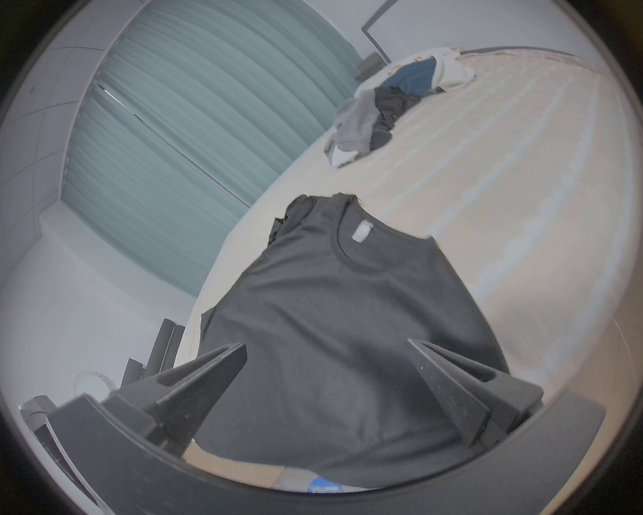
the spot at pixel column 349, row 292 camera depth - 18.7 cm.
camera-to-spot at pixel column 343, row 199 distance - 29.3 cm.
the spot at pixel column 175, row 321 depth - 174.2 cm.
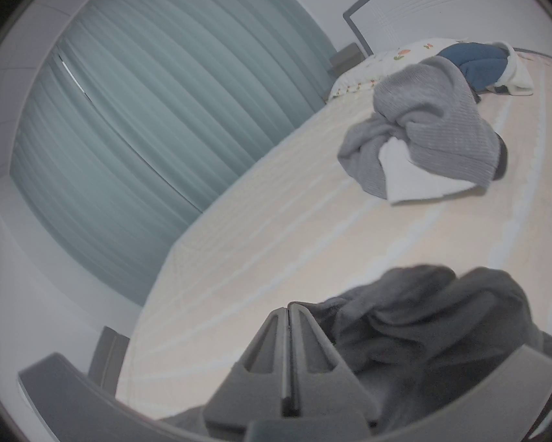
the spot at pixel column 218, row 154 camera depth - 116.4 cm.
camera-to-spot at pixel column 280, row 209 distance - 35.9 cm.
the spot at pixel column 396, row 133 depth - 16.5 cm.
